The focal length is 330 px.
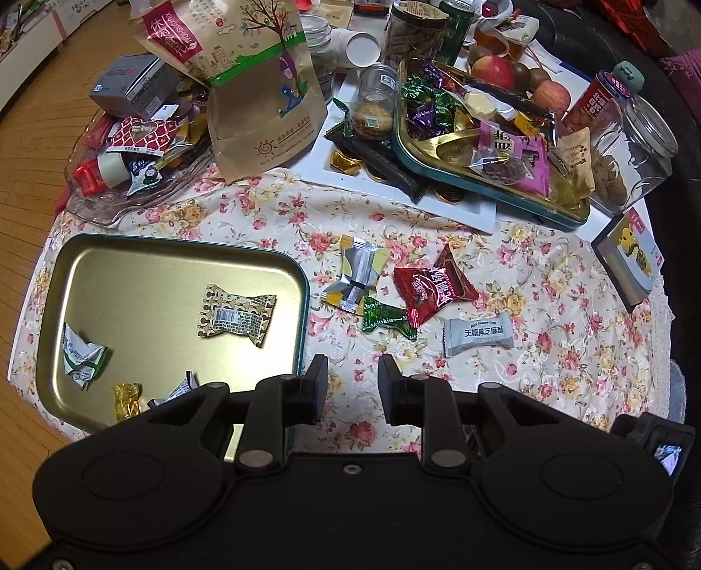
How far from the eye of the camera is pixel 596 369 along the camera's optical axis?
12.39 inches

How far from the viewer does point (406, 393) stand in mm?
102

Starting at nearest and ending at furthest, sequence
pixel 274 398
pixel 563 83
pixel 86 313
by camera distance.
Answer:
pixel 274 398
pixel 86 313
pixel 563 83

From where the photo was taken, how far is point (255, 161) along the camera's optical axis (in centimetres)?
31.7

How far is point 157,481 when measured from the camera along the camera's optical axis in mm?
46

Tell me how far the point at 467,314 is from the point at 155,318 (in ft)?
1.024

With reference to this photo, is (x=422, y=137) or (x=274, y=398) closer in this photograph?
(x=274, y=398)

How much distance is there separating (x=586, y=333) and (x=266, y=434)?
40.4cm

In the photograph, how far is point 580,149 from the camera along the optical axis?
351 millimetres

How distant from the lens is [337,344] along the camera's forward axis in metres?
0.296

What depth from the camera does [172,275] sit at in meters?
0.291

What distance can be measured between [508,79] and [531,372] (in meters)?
0.422

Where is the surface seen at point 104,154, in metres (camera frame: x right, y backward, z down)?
(-0.285, -0.270, -0.150)

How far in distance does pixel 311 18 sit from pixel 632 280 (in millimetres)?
533

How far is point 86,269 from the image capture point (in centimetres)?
27.6

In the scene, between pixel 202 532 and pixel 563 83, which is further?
pixel 563 83

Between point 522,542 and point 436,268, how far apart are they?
0.269m

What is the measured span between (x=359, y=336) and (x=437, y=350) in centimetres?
7.6

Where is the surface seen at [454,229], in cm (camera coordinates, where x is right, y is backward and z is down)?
(11.1, -34.7, -6.2)

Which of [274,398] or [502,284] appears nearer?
[274,398]

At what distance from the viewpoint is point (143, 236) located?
0.287 metres

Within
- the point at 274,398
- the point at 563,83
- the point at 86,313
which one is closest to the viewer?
the point at 274,398

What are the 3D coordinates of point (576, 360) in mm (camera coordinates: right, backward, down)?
(265, -317, 88)
